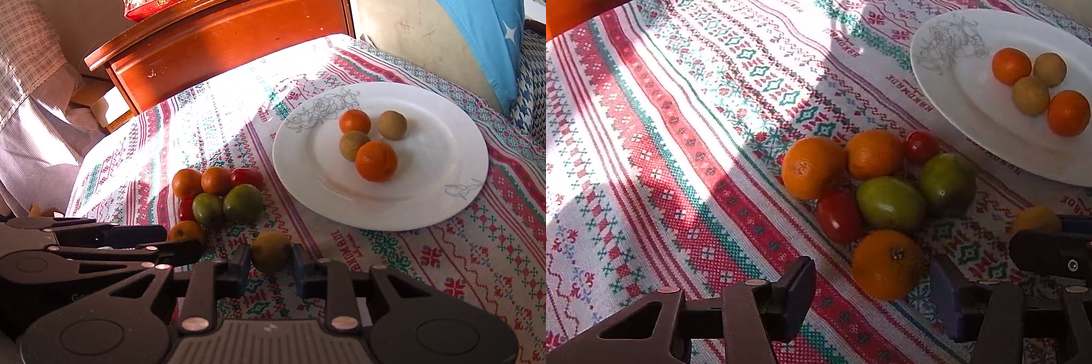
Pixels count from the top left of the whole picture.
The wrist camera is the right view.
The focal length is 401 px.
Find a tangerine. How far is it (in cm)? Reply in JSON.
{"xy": [888, 263], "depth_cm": 16.1}
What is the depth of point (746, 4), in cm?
30.5
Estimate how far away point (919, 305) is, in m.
0.172
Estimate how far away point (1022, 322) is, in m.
0.080
